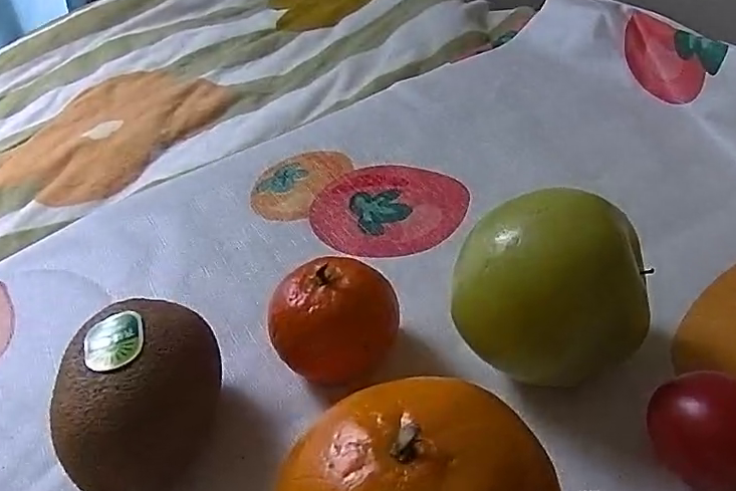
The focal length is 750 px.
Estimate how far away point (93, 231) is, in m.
0.303
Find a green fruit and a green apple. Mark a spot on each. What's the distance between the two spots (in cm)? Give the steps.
Green fruit: pixel (138, 375), depth: about 18.8 cm
Green apple: pixel (550, 289), depth: about 17.9 cm
Offset in the image plane: about 10.7 cm
Depth offset = 18.8 - 17.9 = 0.9 cm
Distance = sqrt(offset in the image plane^2 + depth offset^2) = sqrt(10.7^2 + 0.9^2) = 10.7 cm
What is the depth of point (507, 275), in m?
0.183
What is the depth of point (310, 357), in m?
0.210
